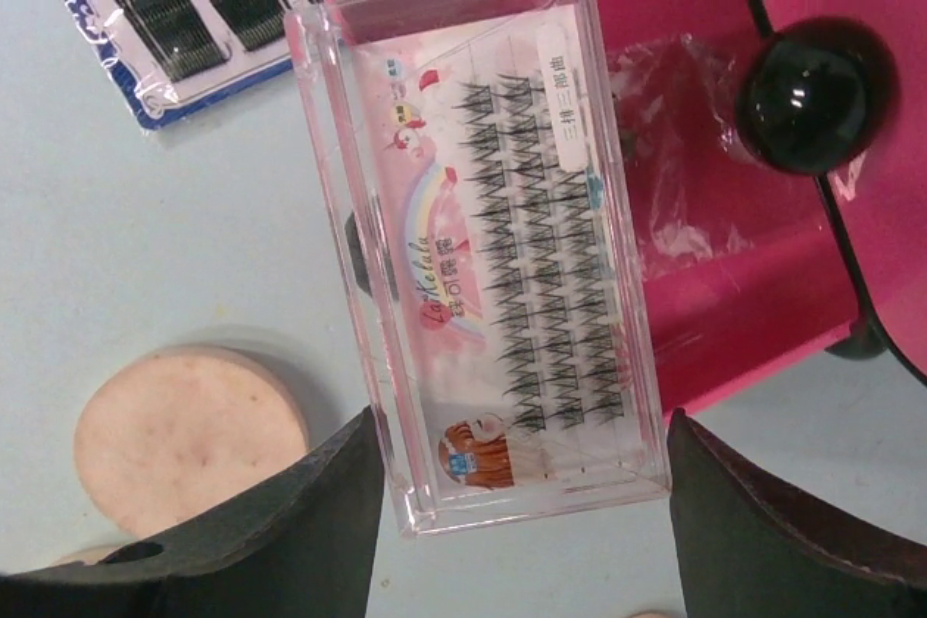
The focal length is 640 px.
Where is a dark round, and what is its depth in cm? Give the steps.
Position in the image: (804, 102)
Edge pixels: (743, 91), (868, 126)
Span in the image = √((868 - 743)² + (126 - 91)²) = 130 px
Actual span ≈ 2.5 cm
Distance from the camera = focal length · actual span / span in the image = 640 · 2.5 / 130 = 12.3 cm
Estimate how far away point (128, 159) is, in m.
0.238
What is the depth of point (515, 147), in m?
0.135
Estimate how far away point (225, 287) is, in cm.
25.8
